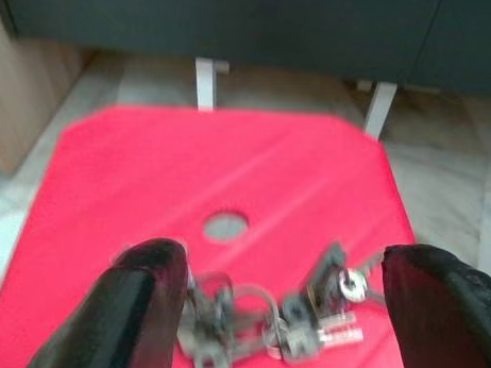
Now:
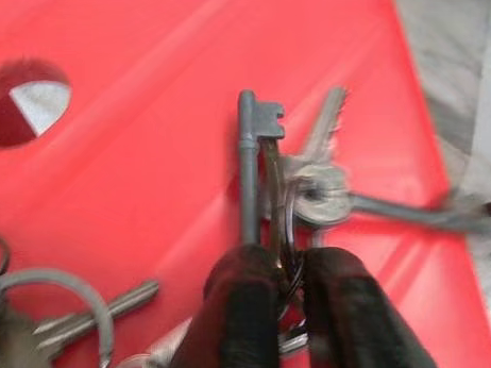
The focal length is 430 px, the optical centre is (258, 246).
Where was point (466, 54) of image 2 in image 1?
[466, 223]
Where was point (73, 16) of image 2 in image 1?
[247, 180]
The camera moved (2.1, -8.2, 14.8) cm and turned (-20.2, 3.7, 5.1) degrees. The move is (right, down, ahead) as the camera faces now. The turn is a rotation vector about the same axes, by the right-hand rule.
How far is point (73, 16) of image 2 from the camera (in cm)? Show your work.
Match in image 1: (247, 180)
Lens distortion: small
Corrected for the turn = (247, 180) rotated by (20.2, -3.7, -5.1) degrees = (202, 11)
Parallax in x = 202 - 73 = 129 px
Pixels from centre = 202 - 258 = -56 px
Depth = (focal length * move right - pixels from centre * move ahead) / parallax = (430 * 2.1 - (-56) * 14.8) / 129 = (903 - (-828.8)) / 129 = 1731.8 / 129 = 13.4 cm
